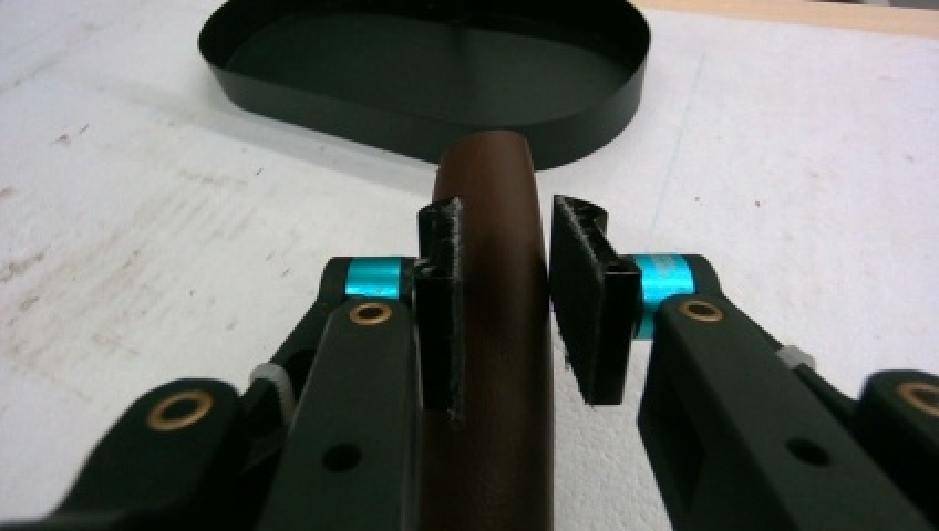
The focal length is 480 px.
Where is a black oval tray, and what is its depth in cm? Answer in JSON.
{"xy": [395, 74], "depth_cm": 31.5}
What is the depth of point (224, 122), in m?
0.304
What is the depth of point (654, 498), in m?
0.148
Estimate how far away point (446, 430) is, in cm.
9.5
